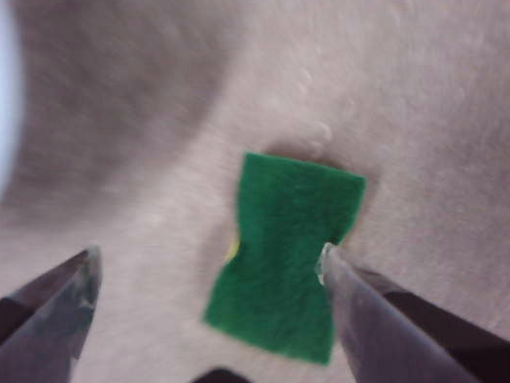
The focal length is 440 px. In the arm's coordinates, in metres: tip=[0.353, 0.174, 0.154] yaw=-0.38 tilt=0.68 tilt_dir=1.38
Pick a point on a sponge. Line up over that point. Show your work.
Sponge: at (286, 254)
Spot straight below the gripper: (241, 278)
Error right in the picture: about 0.024 m
Error up in the picture: about 0.014 m
Picture right, in the arm's axes = (cos(yaw), sin(yaw)) = (cos(-0.38), sin(-0.38)) = (0.929, -0.371)
Picture up, in the arm's axes = (-sin(yaw), cos(yaw)) = (0.371, 0.929)
Move = error right * picture right + error up * picture up = 0.024 * (0.929, -0.371) + 0.014 * (0.371, 0.929) = (0.027, 0.004) m
Target = tip + move = (0.353, 0.174) + (0.027, 0.004) = (0.380, 0.178) m
Distance to move = sqrt(0.027^2 + 0.004^2) = 0.027 m
Lined up before moving (within 0.02 m)? 0.027 >= 0.02, so no
